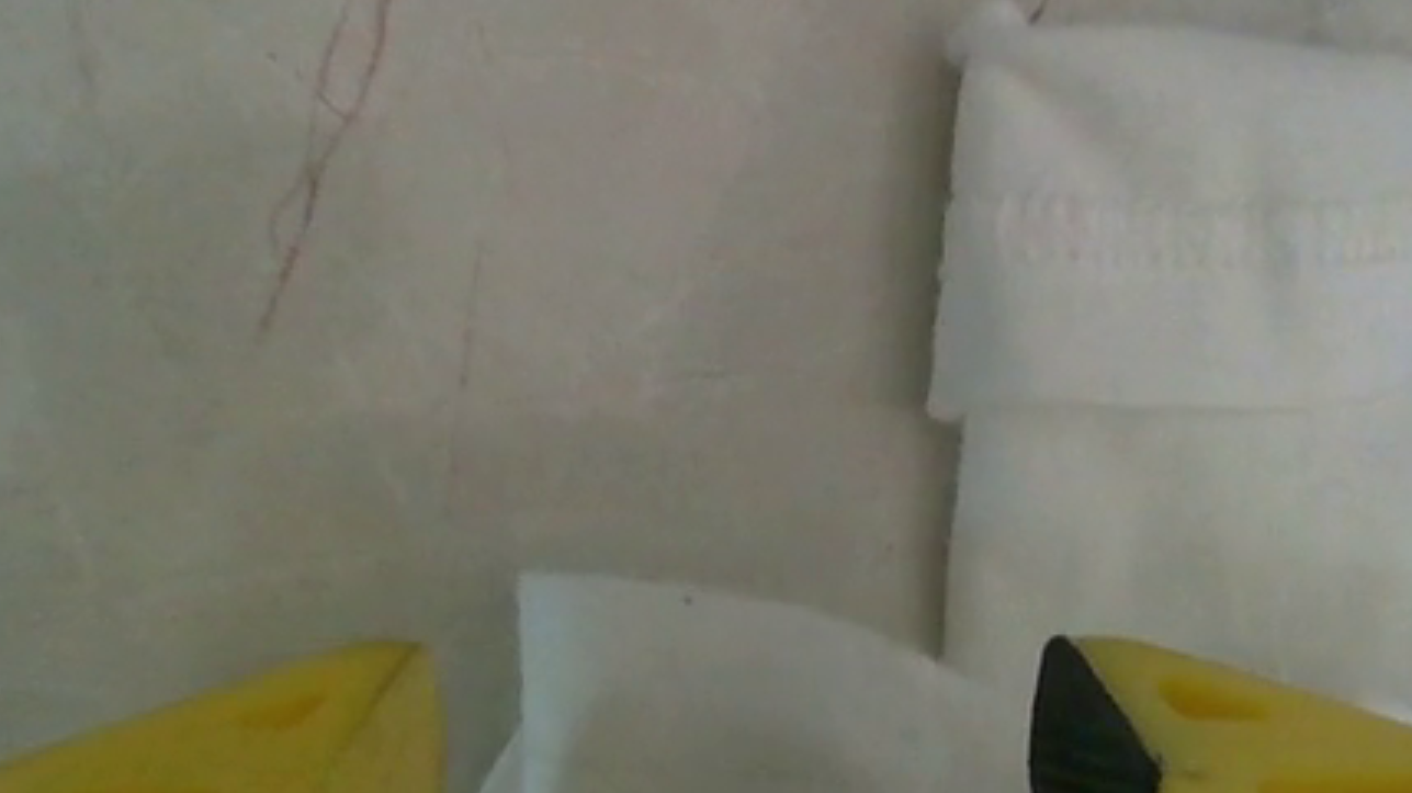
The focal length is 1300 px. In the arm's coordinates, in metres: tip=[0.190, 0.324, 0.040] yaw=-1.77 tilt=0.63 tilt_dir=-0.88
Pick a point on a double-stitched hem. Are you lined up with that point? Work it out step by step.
Double-stitched hem: at (1232, 225)
Spot straight below the gripper: (655, 645)
Error right in the picture: about 0.056 m
Error up in the picture: about 0.035 m
Picture right, in the arm's axes = (cos(yaw), sin(yaw)) = (cos(-1.77), sin(-1.77)) = (-0.198, -0.980)
Picture up, in the arm's axes = (-sin(yaw), cos(yaw)) = (0.980, -0.198)
Move = error right * picture right + error up * picture up = 0.056 * (-0.198, -0.980) + 0.035 * (0.980, -0.198) = (0.023, -0.062) m
Target = tip + move = (0.190, 0.324) + (0.023, -0.062) = (0.213, 0.262) m
Distance to move = sqrt(0.023^2 + (-0.062)^2) = 0.066 m
Lined up (within 0.02 m)? 0.066 >= 0.02, so no
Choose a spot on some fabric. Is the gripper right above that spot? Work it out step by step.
Fabric: at (1331, 386)
Spot straight below the gripper: (655, 645)
Error right in the picture: about 0.067 m
Error up in the picture: about 0.019 m
Picture right, in the arm's axes = (cos(yaw), sin(yaw)) = (cos(-1.77), sin(-1.77)) = (-0.198, -0.980)
Picture up, in the arm's axes = (-sin(yaw), cos(yaw)) = (0.980, -0.198)
Move = error right * picture right + error up * picture up = 0.067 * (-0.198, -0.980) + 0.019 * (0.980, -0.198) = (0.005, -0.069) m
Target = tip + move = (0.190, 0.324) + (0.005, -0.069) = (0.195, 0.255) m
Distance to move = sqrt(0.005^2 + (-0.069)^2) = 0.069 m
Lined up (within 0.02 m)? 0.069 >= 0.02, so no
